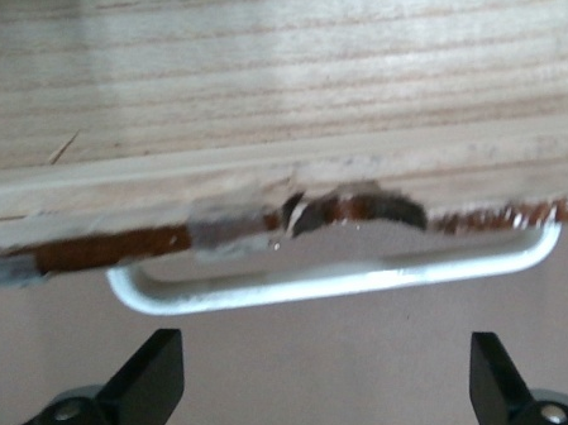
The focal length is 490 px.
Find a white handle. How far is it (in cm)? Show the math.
Pixel: (146, 295)
Edges: (115, 294), (550, 251)
Span in pixels = sqrt((550 - 115)^2 + (294 - 251)^2) = 437 px
True span ≈ 16.0 cm
Distance = focal length * true span / span in pixels = 490 * 16.0 / 437 = 17.9 cm
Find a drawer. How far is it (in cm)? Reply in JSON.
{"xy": [216, 58], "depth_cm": 18.5}
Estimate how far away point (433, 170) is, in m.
0.163
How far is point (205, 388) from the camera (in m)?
0.339
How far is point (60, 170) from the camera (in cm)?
17.6
